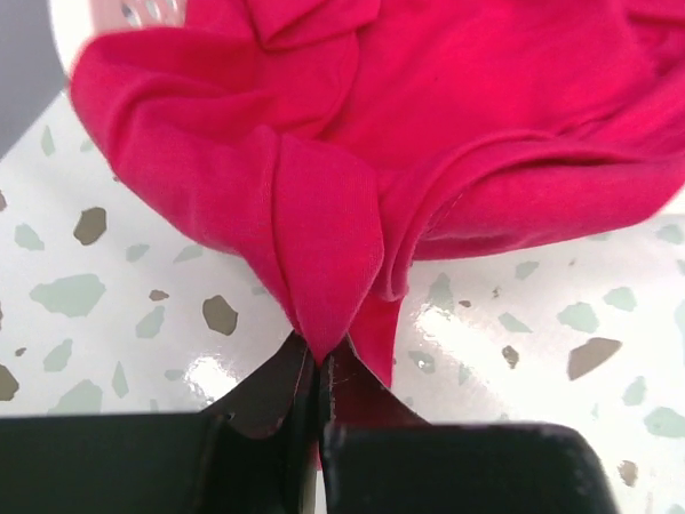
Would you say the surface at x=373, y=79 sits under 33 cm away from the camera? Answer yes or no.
yes
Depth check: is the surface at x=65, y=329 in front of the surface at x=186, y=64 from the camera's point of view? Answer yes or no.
no
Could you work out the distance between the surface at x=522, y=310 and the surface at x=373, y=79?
around 12.4 cm
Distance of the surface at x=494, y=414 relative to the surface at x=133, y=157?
around 17.1 cm
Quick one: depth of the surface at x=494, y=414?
around 19.3 cm
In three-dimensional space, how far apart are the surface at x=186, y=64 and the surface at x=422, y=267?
around 12.4 cm
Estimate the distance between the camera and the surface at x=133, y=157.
around 11.4 cm
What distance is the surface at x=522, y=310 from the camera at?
around 19.7 cm
